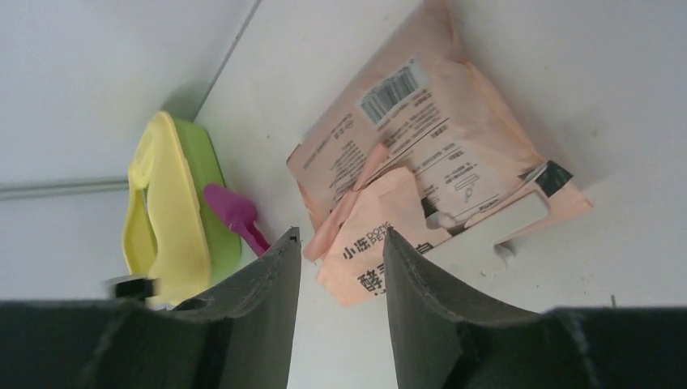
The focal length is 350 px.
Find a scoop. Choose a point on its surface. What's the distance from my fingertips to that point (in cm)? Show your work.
Where the fingertips would meet: pixel (342, 234), depth ≈ 14.9 cm
Scoop: pixel (232, 207), depth ≈ 57.7 cm
Ahead = object depth - fingertip depth = 57.7 - 14.9 = 42.8 cm
Right of the fingertips ≈ -18.6 cm
Down from the fingertips ≈ 0.4 cm
Straight-line distance = sqrt(ahead^2 + right^2 + down^2) = sqrt(42.8^2 + (-18.6)^2 + 0.4^2) = 46.7 cm
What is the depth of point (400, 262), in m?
0.106
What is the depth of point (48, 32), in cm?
47.9
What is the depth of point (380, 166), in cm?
34.5
